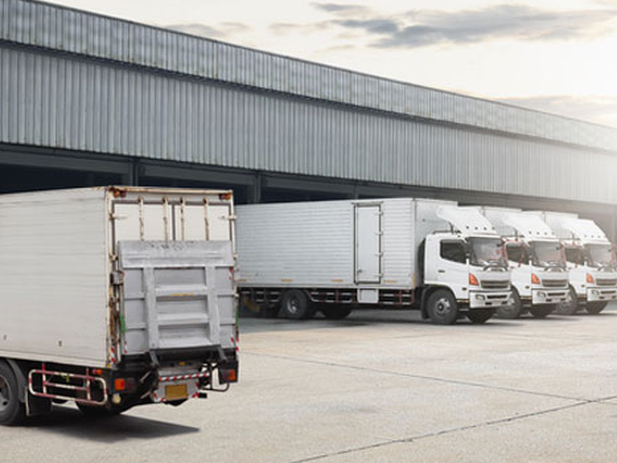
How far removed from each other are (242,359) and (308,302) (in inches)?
491

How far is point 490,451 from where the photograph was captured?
930 cm

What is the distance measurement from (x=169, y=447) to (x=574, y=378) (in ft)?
25.5

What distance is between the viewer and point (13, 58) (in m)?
26.8

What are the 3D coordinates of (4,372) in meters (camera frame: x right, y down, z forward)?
(-3.44, 1.60, 10.67)

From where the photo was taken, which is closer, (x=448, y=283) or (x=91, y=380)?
(x=91, y=380)

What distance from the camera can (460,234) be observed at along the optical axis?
27683 millimetres

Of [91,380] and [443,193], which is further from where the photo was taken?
[443,193]

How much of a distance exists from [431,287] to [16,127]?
1286 centimetres

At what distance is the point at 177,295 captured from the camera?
10365 millimetres

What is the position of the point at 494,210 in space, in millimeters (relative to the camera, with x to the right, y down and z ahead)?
(5916, -656, 31138)

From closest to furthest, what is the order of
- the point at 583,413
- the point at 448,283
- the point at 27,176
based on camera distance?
1. the point at 583,413
2. the point at 448,283
3. the point at 27,176

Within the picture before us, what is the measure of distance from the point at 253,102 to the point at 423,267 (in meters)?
9.62

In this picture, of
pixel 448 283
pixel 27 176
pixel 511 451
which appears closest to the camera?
pixel 511 451

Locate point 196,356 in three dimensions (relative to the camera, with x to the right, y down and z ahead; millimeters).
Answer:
(-1231, 1369, 10470)

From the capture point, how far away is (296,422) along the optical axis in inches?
426

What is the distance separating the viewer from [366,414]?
11411mm

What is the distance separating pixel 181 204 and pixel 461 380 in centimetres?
604

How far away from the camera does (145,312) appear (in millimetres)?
10039

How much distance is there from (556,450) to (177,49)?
24.2m

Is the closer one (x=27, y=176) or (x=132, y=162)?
(x=132, y=162)

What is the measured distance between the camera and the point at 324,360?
57.7 feet

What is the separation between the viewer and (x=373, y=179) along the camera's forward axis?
38758mm
